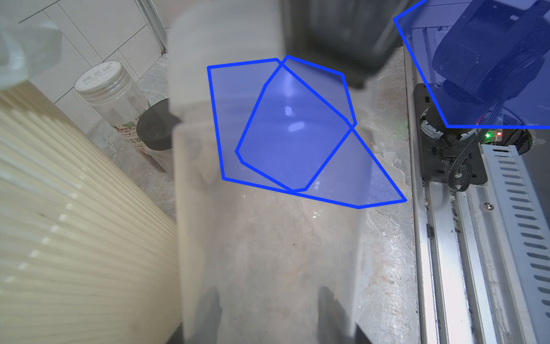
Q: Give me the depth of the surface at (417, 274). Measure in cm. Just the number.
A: 23
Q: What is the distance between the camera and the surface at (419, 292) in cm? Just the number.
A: 22
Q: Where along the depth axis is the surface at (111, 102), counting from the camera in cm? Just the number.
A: 26
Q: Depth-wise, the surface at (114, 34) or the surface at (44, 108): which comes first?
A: surface at (44, 108)
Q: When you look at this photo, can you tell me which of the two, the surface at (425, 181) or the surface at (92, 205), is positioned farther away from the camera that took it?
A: surface at (425, 181)
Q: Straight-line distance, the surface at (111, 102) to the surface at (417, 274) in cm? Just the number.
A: 44
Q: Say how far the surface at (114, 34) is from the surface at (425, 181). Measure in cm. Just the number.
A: 81
